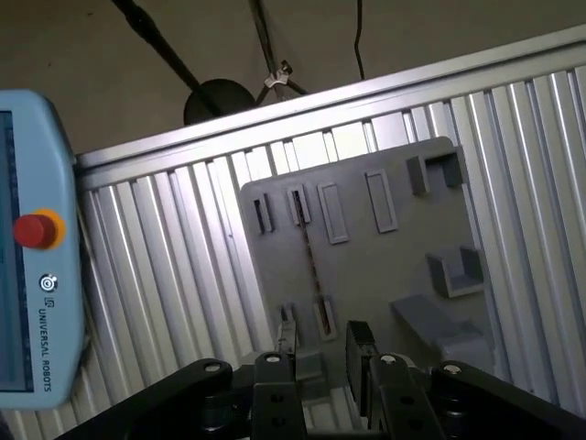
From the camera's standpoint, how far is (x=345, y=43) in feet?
3.625

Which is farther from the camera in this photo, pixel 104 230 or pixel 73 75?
pixel 73 75

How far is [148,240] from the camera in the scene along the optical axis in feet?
1.188

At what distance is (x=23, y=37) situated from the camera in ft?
3.684

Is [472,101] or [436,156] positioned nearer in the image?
[436,156]

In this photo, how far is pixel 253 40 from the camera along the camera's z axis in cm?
111.6

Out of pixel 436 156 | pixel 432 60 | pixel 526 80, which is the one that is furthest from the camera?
pixel 432 60

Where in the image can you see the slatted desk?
(184,276)

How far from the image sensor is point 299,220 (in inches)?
13.31

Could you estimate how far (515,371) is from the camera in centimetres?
35.6

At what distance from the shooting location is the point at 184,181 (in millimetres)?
357

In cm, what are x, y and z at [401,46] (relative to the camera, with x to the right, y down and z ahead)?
(33.0, -54.3, 109.8)

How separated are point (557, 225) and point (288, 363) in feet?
1.155

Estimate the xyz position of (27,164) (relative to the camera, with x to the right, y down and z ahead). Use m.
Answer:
(-0.236, -0.053, 0.318)

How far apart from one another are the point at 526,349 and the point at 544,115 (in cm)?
22.9

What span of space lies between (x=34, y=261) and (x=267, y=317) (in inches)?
8.66

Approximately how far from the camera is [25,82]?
1.128m

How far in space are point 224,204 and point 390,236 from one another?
164 mm
